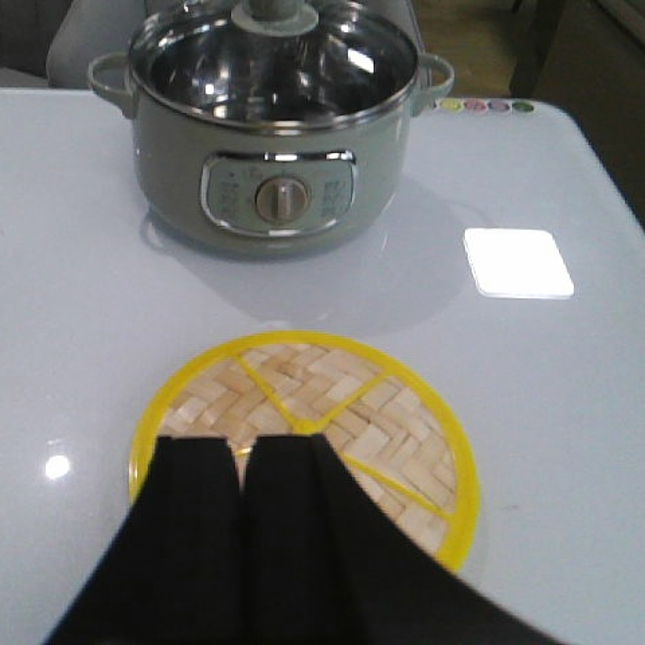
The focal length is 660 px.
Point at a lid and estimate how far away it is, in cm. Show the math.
Pixel: (354, 61)
Endpoints: (131, 64), (417, 64)
Size in pixels = 417 - 131 = 286 px
Actual size ≈ 23.0 cm
Distance from the camera = focal length * actual size / size in pixels = 660 * 23.0 / 286 = 53.1 cm
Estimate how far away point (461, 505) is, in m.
0.403
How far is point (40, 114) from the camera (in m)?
0.734
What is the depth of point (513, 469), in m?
0.446
